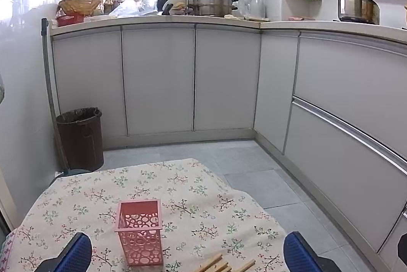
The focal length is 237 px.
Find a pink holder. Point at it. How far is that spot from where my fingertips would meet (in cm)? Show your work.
Where the fingertips would meet: pixel (188, 231), depth ~ 13.1 cm
Pink holder: pixel (140, 237), depth ~ 36.9 cm
Forward = object depth - fingertip depth = 36.9 - 13.1 = 23.8 cm
Right of the fingertips ~ -7.9 cm
Down from the fingertips ~ 7.6 cm
Straight-line distance = sqrt(forward**2 + right**2 + down**2) = sqrt(23.8**2 + (-7.9)**2 + 7.6**2) = 26.2 cm
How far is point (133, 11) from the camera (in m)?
1.075
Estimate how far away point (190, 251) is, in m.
0.441
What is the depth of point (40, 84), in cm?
93.4
